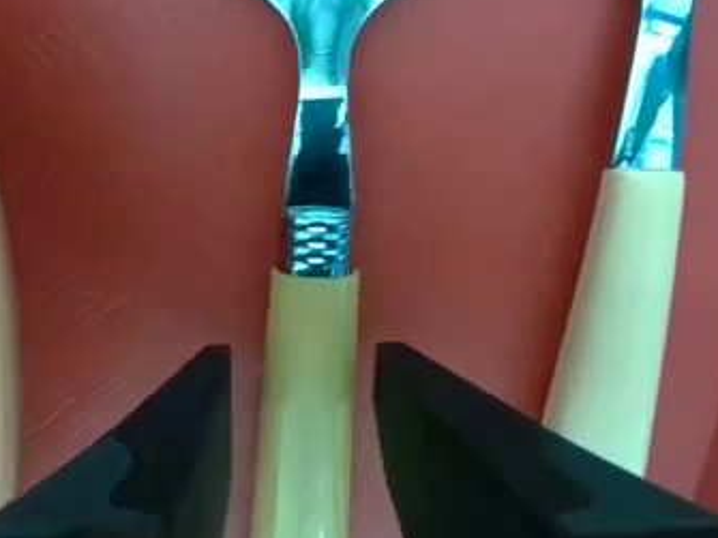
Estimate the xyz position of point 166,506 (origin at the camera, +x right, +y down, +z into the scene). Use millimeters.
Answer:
(-17, 21, 58)

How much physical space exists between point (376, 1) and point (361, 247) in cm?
3.7

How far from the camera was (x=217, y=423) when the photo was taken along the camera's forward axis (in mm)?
83

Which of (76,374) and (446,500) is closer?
(446,500)

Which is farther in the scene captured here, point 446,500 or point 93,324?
point 93,324

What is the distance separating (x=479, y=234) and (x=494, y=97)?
2.1 cm

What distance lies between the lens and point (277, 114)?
104 mm

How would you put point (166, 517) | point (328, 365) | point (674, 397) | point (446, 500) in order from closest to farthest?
1. point (166, 517)
2. point (446, 500)
3. point (328, 365)
4. point (674, 397)

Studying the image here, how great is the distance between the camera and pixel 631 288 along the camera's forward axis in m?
0.109

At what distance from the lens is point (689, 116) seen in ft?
0.370

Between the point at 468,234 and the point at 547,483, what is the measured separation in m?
0.053

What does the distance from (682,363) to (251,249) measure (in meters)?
0.073

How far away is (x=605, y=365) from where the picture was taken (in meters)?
0.112

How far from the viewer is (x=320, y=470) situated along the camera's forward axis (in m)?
0.109

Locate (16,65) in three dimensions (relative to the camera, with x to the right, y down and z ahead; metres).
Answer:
(-0.053, -0.031, 0.099)

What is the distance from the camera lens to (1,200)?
0.106 metres

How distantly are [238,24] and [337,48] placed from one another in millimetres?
15

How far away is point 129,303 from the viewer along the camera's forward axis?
11.1 cm

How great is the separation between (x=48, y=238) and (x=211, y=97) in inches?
1.42

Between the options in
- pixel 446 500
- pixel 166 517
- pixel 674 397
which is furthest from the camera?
pixel 674 397

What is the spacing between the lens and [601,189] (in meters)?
0.109

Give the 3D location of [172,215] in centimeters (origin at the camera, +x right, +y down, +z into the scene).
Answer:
(-3.0, -0.9, 10.8)

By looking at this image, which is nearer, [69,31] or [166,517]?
[166,517]
